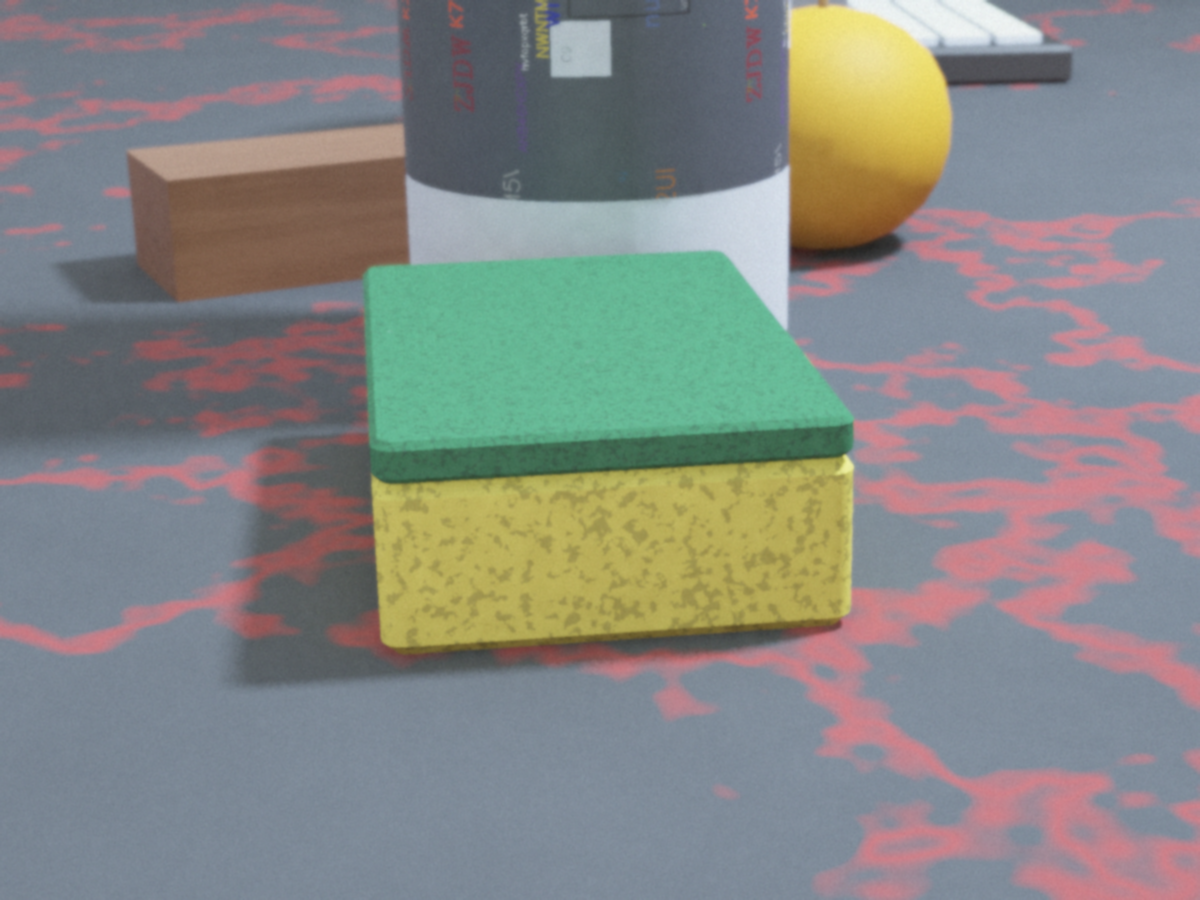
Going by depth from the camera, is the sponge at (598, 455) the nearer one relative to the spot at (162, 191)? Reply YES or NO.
YES.
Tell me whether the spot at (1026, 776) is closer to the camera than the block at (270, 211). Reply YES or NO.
YES.
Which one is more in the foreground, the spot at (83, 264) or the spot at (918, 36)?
The spot at (83, 264).
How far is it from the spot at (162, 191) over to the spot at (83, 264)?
5.1 cm.
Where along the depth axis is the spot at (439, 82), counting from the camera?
37.3 cm.
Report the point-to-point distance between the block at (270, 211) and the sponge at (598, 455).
21.7 cm.
